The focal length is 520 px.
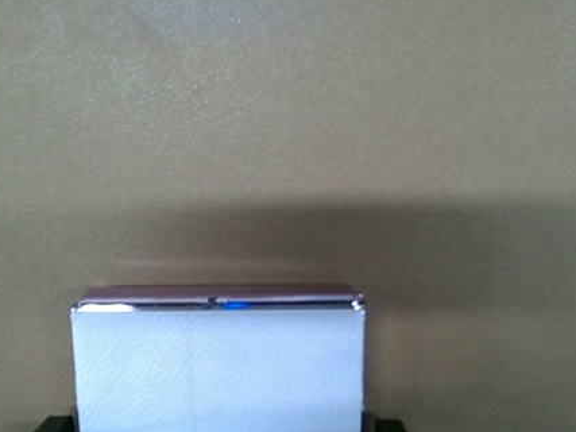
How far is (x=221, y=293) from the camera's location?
5.34 inches

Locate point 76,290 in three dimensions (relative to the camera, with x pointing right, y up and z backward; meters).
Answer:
(-0.059, -0.021, -0.142)

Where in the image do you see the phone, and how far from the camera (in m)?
(219, 431), 0.128 m

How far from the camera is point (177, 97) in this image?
0.450 ft

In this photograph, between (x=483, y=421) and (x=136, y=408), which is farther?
(x=483, y=421)

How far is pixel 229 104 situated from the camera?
138mm

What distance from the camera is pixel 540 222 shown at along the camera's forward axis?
142 mm

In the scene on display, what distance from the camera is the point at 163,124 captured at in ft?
0.452

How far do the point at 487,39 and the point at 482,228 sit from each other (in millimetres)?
48

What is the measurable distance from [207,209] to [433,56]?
71 mm

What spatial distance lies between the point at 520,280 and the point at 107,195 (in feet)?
0.375

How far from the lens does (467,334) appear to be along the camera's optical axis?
145 mm

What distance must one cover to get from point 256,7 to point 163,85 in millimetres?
31

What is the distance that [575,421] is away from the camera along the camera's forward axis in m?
0.148

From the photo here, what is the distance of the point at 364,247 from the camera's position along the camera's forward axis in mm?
142

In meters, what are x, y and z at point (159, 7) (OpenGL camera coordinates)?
(-0.033, 0.053, -0.135)
